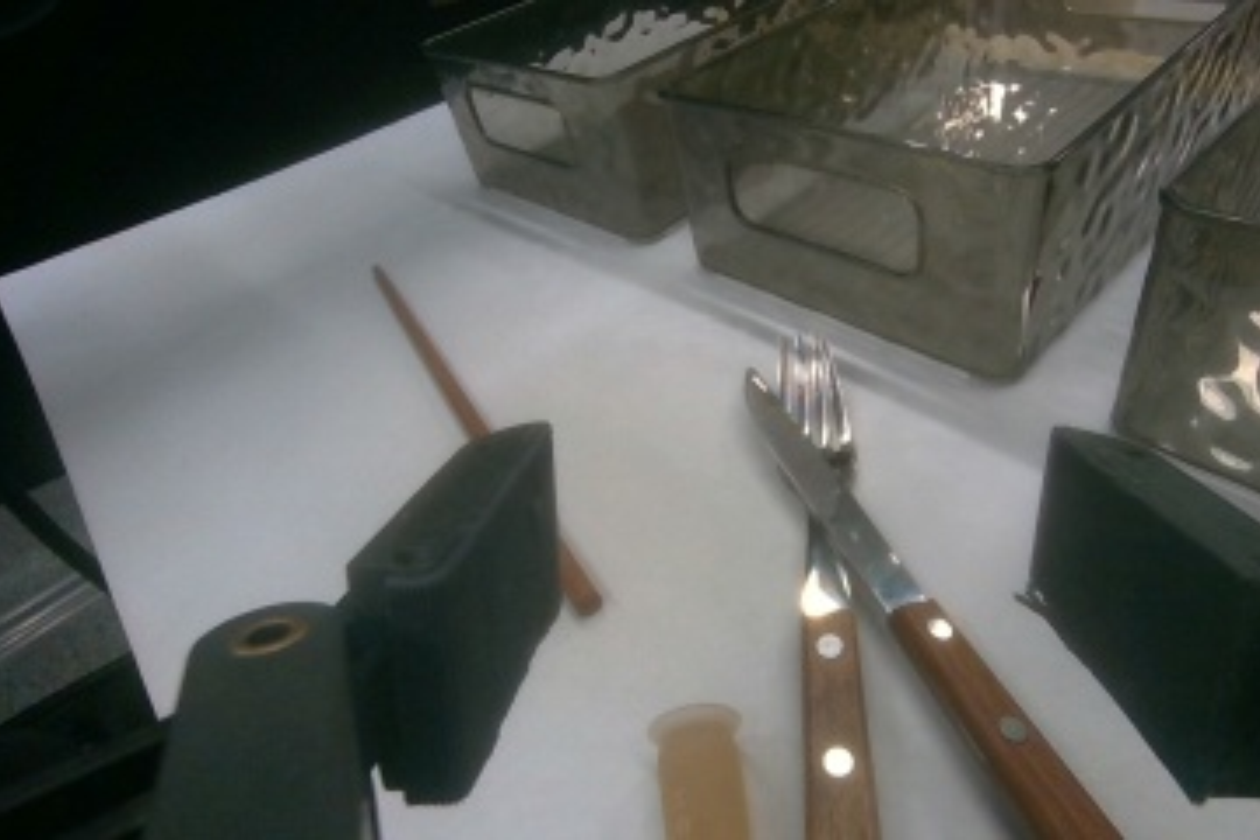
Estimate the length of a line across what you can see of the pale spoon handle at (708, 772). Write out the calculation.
Real span: about 1.8 cm
Edge pixels: (661, 778), (744, 769)
Span in pixels = sqrt((744 - 661)^2 + (778 - 769)^2) = 83 px
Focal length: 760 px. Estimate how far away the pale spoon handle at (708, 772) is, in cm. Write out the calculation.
Distance from the camera = focal length * real span / span in pixels = 760 * 1.8 / 83 = 16.5 cm
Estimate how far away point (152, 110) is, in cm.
61.9
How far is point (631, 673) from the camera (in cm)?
19.5
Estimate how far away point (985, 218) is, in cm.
21.4
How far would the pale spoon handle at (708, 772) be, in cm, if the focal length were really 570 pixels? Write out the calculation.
Distance from the camera = focal length * real span / span in pixels = 570 * 1.8 / 83 = 12.4 cm
